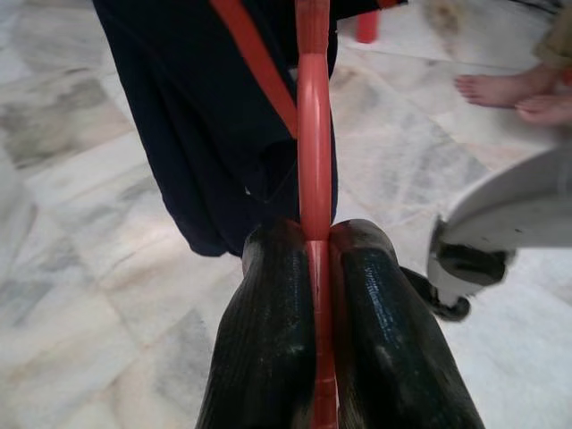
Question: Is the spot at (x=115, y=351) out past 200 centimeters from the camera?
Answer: No

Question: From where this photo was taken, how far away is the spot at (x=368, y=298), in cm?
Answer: Somewhere near 6.3 centimeters.

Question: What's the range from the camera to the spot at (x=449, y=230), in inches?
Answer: Estimated at 16.5 inches.

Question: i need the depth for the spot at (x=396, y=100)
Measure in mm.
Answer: I'd say 1027 millimeters.

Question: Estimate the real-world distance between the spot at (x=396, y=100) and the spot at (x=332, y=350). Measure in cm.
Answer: Best guess: 104.6 centimeters.

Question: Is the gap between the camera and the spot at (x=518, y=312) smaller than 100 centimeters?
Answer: Yes

